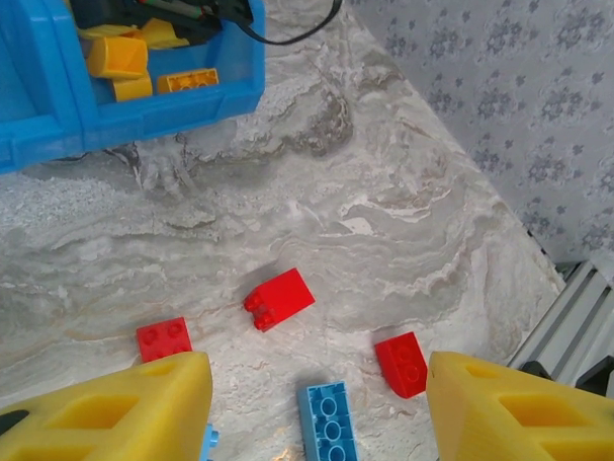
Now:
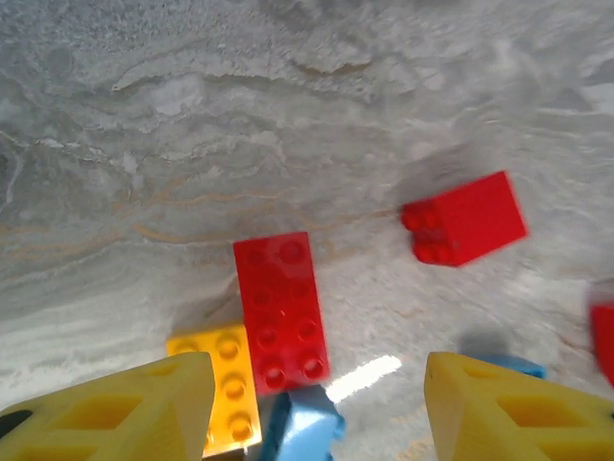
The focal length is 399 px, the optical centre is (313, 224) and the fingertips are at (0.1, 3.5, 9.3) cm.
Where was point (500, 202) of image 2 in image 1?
[295, 283]
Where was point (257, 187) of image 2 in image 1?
[149, 298]
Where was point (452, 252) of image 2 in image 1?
[272, 317]
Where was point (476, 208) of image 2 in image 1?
[282, 289]
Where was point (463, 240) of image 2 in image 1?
[277, 308]
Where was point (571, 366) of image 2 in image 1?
[370, 387]
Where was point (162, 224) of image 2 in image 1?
[85, 328]
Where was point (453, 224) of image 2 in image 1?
[269, 300]
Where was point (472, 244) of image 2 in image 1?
[283, 310]
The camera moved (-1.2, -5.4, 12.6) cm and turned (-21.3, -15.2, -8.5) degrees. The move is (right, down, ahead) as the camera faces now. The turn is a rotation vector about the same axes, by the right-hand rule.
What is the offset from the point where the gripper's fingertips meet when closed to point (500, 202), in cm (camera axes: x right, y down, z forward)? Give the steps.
In image 1: (295, 283)
Lens distortion: small
Corrected for the turn = (295, 283) rotated by (21.3, 15.2, 8.5) degrees = (406, 137)
Parallax in x = 406 − 500 = -94 px
Pixels from centre = 406 − 313 = 93 px
Depth = (focal length × move right − pixels from centre × move ahead) ÷ parallax = (399 × (-1.2) − 93 × 12.6) ÷ (-94) = (-478.8 − 1171.8) ÷ (-94) = -1650.6 ÷ (-94) = 17.6 cm
Right of the camera = (x − centre x) × depth ÷ focal length = (500 − 313) × 17.6 ÷ 399 = 8.2 cm
Down from the camera = (y − centre y) × depth ÷ focal length = (202 − 224) × 17.6 ÷ 399 = -1.0 cm
Offset = (right, down, depth) − fingertips = (8.2, -1.0, 17.6) − (0.1, 3.5, 9.3) = (8.1, -4.5, 8.3) cm
Between the fingers? no
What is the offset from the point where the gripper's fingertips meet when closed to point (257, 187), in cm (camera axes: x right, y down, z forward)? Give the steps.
In image 1: (149, 298)
Lens distortion: small
Corrected for the turn = (149, 298) rotated by (21.3, 15.2, 8.5) degrees = (265, 132)
Parallax in y = 132 − 187 = -55 px
Pixels from centre = 132 − 224 = -92 px
Depth = (focal length × move down − pixels from centre × move ahead) ÷ parallax = (399 × (-5.4) − (-92) × 12.6) ÷ (-55) = (-2154.6 − (-1159.2)) ÷ (-55) = -995.4 ÷ (-55) = 18.1 cm
Right of the camera = (x − centre x) × depth ÷ focal length = (257 − 313) × 18.1 ÷ 399 = -2.5 cm
Down from the camera = (y − centre y) × depth ÷ focal length = (187 − 224) × 18.1 ÷ 399 = -1.7 cm
Offset = (right, down, depth) − fingertips = (-2.5, -1.7, 18.1) − (0.1, 3.5, 9.3) = (-2.6, -5.2, 8.8) cm
Between the fingers? no
